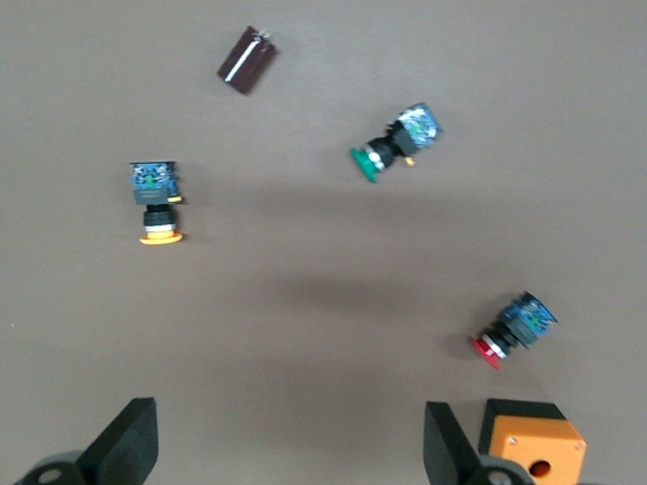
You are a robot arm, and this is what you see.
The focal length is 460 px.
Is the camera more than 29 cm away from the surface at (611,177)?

Yes

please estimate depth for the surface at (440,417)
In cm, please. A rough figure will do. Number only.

13

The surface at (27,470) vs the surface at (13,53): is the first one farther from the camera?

Yes

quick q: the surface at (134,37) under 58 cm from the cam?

Yes

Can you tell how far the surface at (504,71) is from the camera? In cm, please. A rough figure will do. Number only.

41

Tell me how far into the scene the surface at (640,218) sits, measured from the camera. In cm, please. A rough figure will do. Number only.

44

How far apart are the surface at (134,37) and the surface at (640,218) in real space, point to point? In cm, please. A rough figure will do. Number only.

51

